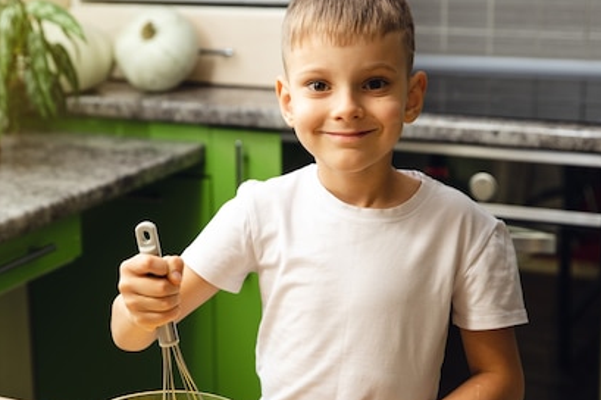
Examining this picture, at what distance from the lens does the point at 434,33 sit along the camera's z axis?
3.15 m

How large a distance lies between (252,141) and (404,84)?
1387 millimetres

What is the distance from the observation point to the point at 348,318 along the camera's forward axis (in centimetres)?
130

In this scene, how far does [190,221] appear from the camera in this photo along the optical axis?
105 inches

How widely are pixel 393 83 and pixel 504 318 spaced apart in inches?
11.5

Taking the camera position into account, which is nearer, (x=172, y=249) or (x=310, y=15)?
(x=310, y=15)

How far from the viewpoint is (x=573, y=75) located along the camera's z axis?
2.98 m

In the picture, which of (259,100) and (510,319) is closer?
(510,319)

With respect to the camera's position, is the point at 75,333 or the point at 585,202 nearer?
the point at 585,202

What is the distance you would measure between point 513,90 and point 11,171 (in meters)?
1.17

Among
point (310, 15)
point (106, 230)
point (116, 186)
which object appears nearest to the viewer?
point (310, 15)

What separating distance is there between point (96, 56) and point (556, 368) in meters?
1.28

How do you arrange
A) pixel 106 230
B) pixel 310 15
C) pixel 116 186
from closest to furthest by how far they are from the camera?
1. pixel 310 15
2. pixel 116 186
3. pixel 106 230

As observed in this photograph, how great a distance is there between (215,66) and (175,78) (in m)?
0.15

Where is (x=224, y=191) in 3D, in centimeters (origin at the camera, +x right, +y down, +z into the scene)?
(-17, -2, 263)

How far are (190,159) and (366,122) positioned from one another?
4.72 ft

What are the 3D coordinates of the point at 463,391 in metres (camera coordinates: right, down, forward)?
(0.18, 0.21, 1.27)

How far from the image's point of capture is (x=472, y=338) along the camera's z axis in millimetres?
1310

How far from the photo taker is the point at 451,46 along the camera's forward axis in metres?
3.14

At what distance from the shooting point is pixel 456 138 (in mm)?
2393

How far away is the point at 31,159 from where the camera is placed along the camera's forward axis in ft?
8.15

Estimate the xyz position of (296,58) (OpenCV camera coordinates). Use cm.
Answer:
(0, -15, 121)

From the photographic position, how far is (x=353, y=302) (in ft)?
4.26
